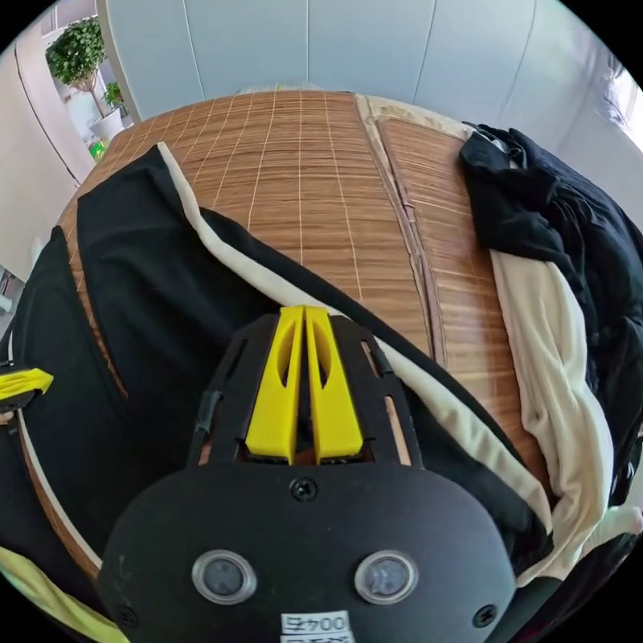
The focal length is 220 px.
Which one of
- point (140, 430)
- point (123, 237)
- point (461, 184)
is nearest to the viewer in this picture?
point (140, 430)

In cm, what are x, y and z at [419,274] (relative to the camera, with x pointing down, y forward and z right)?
(-5.6, 25.3, 11.8)

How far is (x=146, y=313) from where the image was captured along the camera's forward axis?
0.21 meters

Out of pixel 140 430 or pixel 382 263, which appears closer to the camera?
pixel 140 430

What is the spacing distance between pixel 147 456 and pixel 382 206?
0.41 metres

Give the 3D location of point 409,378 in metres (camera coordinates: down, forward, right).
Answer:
(0.050, 0.185, 0.077)

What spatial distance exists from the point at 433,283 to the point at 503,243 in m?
0.12

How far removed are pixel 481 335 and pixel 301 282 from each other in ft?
0.72

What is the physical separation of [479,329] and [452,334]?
1.70 inches

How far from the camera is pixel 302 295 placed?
8.42 inches

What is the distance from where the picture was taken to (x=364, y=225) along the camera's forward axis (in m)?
0.27

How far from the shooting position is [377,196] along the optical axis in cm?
29.7

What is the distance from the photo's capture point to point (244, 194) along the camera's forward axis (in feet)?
0.94

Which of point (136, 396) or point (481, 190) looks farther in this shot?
point (481, 190)

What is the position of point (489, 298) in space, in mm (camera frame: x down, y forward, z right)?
(-30, 251, 222)

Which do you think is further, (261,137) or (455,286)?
(261,137)

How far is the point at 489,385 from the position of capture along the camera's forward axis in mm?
212

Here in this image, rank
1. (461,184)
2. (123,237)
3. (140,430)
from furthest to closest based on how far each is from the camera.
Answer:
(461,184) → (123,237) → (140,430)

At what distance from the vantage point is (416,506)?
4.0cm

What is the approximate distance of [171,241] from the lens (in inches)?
9.53

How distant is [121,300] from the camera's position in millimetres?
209

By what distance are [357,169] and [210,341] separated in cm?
33.6

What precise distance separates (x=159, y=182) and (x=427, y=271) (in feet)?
1.47
